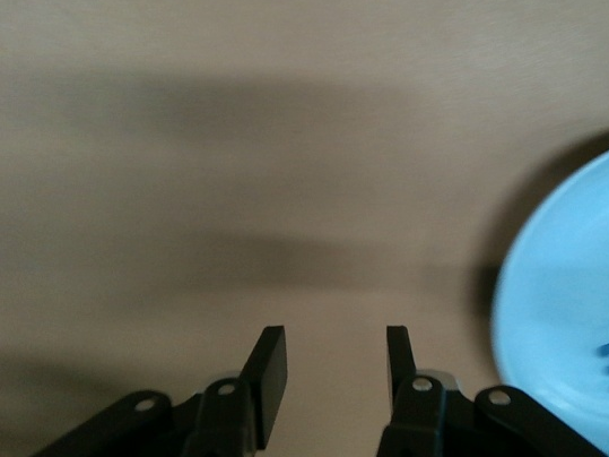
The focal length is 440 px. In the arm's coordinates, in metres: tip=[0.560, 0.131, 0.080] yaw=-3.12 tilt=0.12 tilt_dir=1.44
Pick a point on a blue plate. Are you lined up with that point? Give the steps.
Blue plate: pixel (608, 312)
Where the gripper would land: (346, 258)
Error right in the image ≈ 0.151 m
Error up in the image ≈ -0.034 m
Image right, in the arm's axes = (cos(yaw), sin(yaw)) = (cos(-3.12), sin(-3.12)) = (-1.000, -0.022)
Image up, in the arm's axes = (-sin(yaw), cos(yaw)) = (0.022, -1.000)
Move = error right × image right + error up × image up = 0.151 × (-1.000, -0.022) + (-0.034) × (0.022, -1.000) = (-0.152, 0.031) m
New position = tip + move = (0.560, 0.131) + (-0.152, 0.031) = (0.408, 0.162) m
Distance to move = √((-0.152)² + 0.031²) = 0.155 m
Lined up (within 0.02 m)? 0.155 ≥ 0.02, so no
